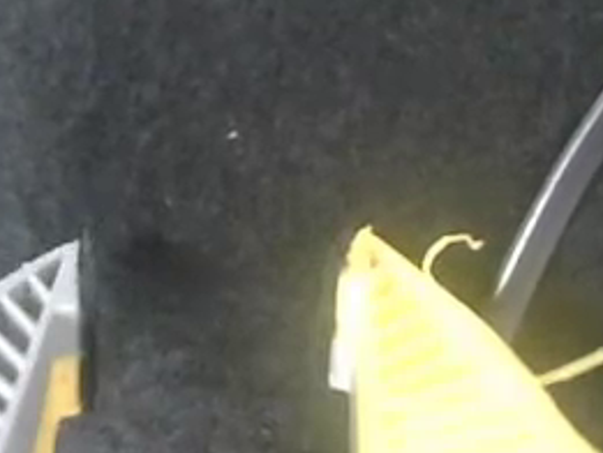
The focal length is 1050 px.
Seen from the camera, point [368, 17] lies at a depth of 123 mm.
Measured from the camera, point [54, 75] is 120 mm away.
Measured point to point, point [142, 28] and point [539, 213] are 53 mm apart.
